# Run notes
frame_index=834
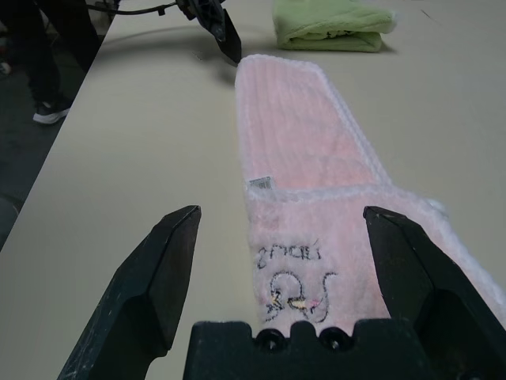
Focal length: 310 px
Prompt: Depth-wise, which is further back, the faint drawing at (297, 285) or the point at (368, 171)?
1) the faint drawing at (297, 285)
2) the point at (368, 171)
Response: 2

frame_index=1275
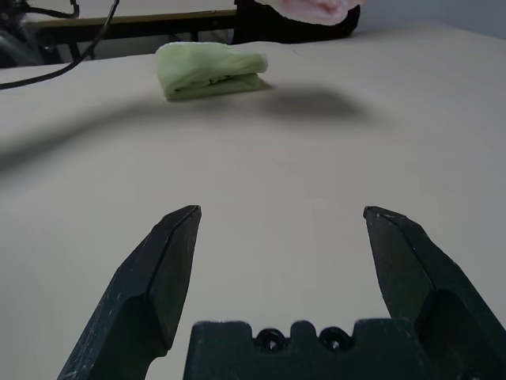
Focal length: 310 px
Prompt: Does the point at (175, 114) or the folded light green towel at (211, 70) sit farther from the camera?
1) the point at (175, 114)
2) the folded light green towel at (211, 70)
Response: 2

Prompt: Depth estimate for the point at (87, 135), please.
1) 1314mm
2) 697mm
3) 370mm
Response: 3

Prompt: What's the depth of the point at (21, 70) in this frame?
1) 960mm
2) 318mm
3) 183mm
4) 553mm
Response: 4

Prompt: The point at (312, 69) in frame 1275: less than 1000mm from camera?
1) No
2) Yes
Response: 2

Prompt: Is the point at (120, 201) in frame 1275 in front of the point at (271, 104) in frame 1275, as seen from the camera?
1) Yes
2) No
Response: 1

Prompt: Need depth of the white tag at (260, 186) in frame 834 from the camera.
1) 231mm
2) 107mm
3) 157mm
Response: 1

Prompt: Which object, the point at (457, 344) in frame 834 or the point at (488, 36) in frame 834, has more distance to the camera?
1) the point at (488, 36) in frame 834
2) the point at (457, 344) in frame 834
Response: 1

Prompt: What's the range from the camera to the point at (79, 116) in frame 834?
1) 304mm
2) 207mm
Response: 1

